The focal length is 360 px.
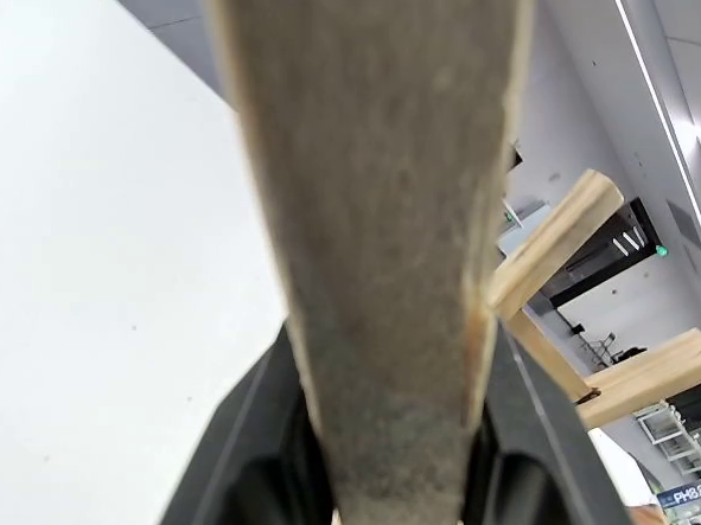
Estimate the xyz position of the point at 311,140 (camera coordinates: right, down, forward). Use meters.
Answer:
(-0.004, -0.014, 0.042)

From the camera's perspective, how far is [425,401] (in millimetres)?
52

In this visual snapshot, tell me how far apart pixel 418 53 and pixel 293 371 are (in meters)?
0.049

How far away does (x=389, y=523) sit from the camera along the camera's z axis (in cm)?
6.3

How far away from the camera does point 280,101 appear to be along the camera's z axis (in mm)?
41

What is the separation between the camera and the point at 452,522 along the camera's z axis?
6.1 centimetres

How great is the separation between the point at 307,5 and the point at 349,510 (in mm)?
75

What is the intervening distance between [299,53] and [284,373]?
0.047 meters

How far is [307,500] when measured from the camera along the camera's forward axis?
0.055 m

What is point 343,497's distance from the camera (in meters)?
0.061

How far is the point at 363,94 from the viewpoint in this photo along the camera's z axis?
0.040m

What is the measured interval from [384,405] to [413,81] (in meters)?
0.043

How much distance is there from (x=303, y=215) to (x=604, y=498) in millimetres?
55

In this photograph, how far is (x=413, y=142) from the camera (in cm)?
4.1

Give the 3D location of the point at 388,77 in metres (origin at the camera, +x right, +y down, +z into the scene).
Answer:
(0.004, -0.020, 0.039)

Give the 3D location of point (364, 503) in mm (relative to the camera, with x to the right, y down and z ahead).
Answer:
(3, 43, 62)

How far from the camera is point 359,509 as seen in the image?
0.063 meters
